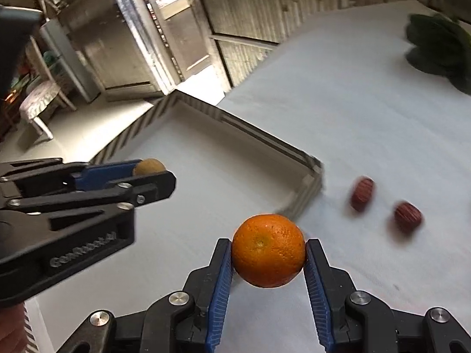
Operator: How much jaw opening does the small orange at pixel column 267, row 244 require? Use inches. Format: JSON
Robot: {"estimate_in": 1.2}
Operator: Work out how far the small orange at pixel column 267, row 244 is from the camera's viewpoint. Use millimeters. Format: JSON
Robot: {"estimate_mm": 107}
